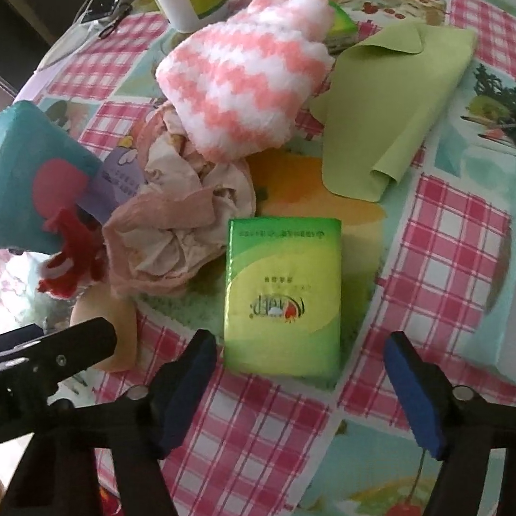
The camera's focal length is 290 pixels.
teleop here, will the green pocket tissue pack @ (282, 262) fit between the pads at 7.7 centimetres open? yes
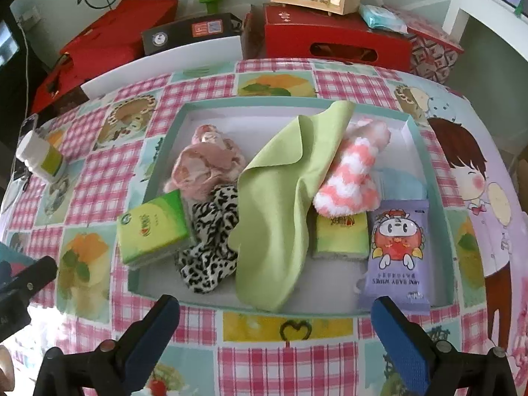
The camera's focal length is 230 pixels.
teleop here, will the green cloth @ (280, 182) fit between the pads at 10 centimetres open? yes
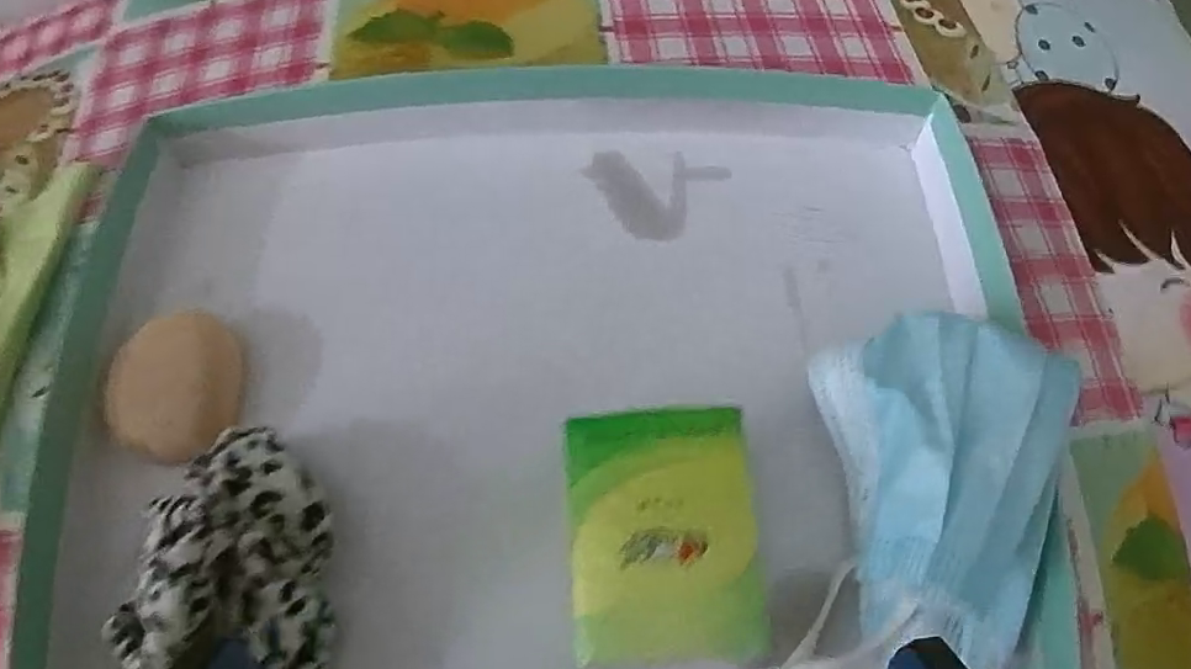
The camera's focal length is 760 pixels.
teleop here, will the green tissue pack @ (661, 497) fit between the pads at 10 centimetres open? yes
